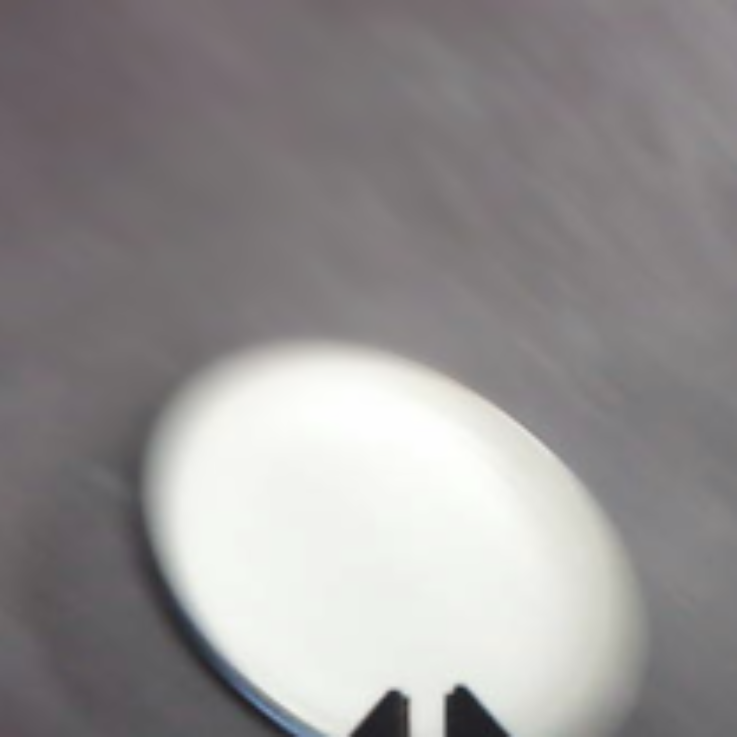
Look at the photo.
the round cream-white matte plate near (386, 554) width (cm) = 25
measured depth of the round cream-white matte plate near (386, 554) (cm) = 45
